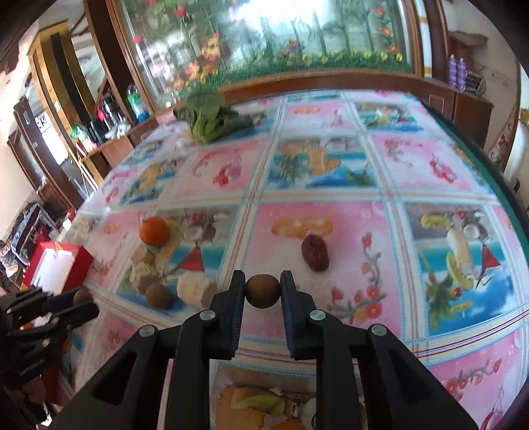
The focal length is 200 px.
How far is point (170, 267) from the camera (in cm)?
18.1
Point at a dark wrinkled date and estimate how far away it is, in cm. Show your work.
Location: (314, 254)
Edge pixels: (311, 234), (318, 271)
Span in pixels = √((318 - 311)² + (271 - 234)²) = 38 px
Actual span ≈ 2.8 cm
Distance from the camera = focal length × actual span / span in pixels = 200 × 2.8 / 38 = 14.7 cm
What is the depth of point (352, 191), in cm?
19.0
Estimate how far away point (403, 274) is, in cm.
12.2
